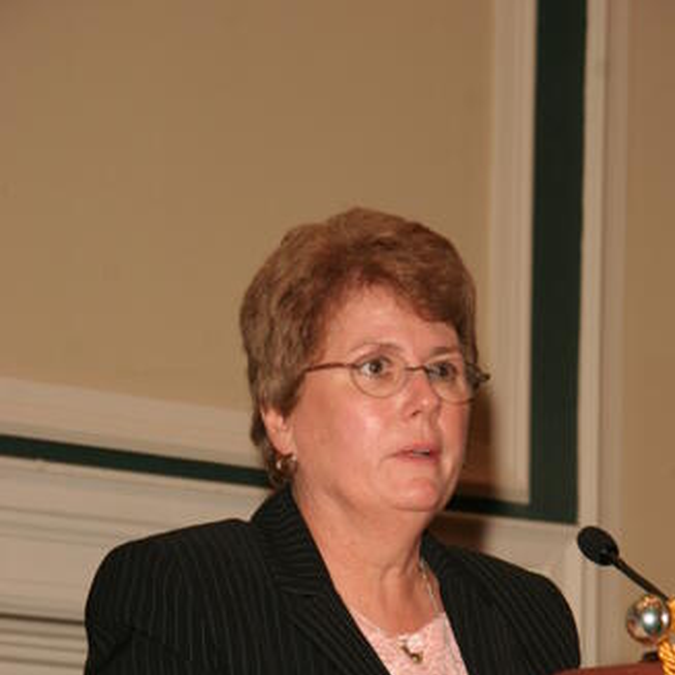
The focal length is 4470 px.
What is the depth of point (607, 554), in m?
2.753
